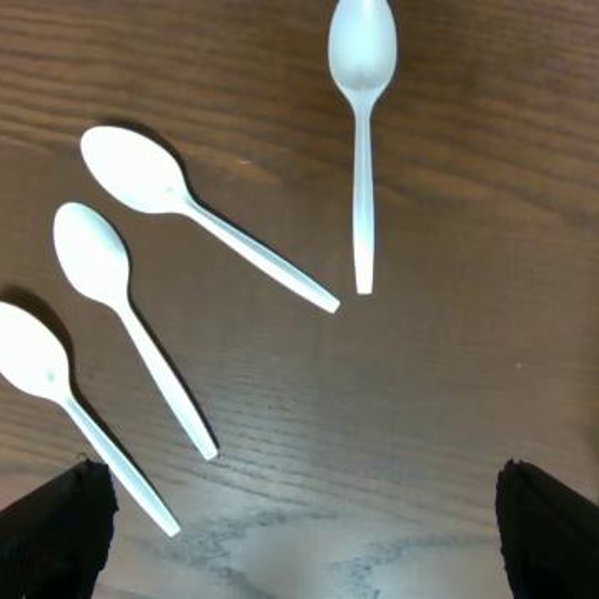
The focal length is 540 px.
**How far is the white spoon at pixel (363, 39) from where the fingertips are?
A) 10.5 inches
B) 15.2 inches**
A

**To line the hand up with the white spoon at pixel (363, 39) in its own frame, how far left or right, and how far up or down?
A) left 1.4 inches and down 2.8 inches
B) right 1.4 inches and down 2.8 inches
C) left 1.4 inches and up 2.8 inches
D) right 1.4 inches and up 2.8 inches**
D

